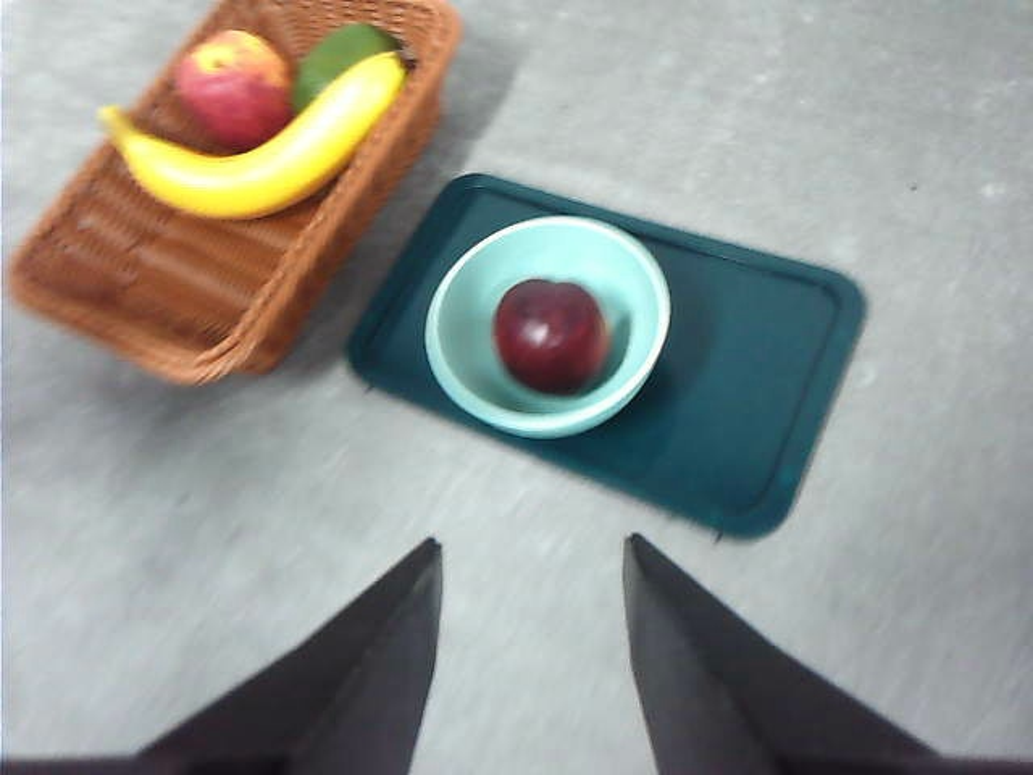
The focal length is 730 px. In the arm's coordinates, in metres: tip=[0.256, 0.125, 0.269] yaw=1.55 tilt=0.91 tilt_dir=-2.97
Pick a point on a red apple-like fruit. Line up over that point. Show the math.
Red apple-like fruit: pixel (234, 84)
Where the gripper would land: (657, 713)
Gap right in the image: about -0.225 m
Gap up in the image: about 0.355 m
Image right, in the arm's axes = (cos(yaw), sin(yaw)) = (cos(1.55), sin(1.55)) = (0.021, 1.000)
Image up, in the arm's axes = (-sin(yaw), cos(yaw)) = (-1.000, 0.021)
Move = gap right * image right + gap up * image up = -0.225 * (0.021, 1.000) + 0.355 * (-1.000, 0.021) = (-0.360, -0.218) m
Target = tip + move = (0.256, 0.125) + (-0.360, -0.218) = (-0.104, -0.093) m
Length of the move = sqrt((-0.360)^2 + (-0.218)^2) = 0.421 m
Lined up before moving (within 0.02 m)? 0.421 >= 0.02, so no
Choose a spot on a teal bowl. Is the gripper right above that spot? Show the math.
Teal bowl: pixel (460, 364)
Where the gripper would land: (657, 713)
Gap right in the image: about -0.082 m
Gap up in the image: about 0.160 m
Image right, in the arm's axes = (cos(yaw), sin(yaw)) = (cos(1.55), sin(1.55)) = (0.021, 1.000)
Image up, in the arm's axes = (-sin(yaw), cos(yaw)) = (-1.000, 0.021)
Move = gap right * image right + gap up * image up = -0.082 * (0.021, 1.000) + 0.160 * (-1.000, 0.021) = (-0.162, -0.079) m
Target = tip + move = (0.256, 0.125) + (-0.162, -0.079) = (0.094, 0.046) m
Length of the move = sqrt((-0.162)^2 + (-0.079)^2) = 0.180 m
Lined up (within 0.02 m)? 0.180 >= 0.02, so no
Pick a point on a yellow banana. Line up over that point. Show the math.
Yellow banana: pixel (260, 162)
Where the gripper would land: (657, 713)
Gap right in the image: about -0.211 m
Gap up in the image: about 0.308 m
Image right, in the arm's axes = (cos(yaw), sin(yaw)) = (cos(1.55), sin(1.55)) = (0.021, 1.000)
Image up, in the arm's axes = (-sin(yaw), cos(yaw)) = (-1.000, 0.021)
Move = gap right * image right + gap up * image up = -0.211 * (0.021, 1.000) + 0.308 * (-1.000, 0.021) = (-0.312, -0.205) m
Target = tip + move = (0.256, 0.125) + (-0.312, -0.205) = (-0.056, -0.080) m
Length of the move = sqrt((-0.312)^2 + (-0.205)^2) = 0.373 m
Lined up before moving (within 0.02 m)? 0.373 >= 0.02, so no
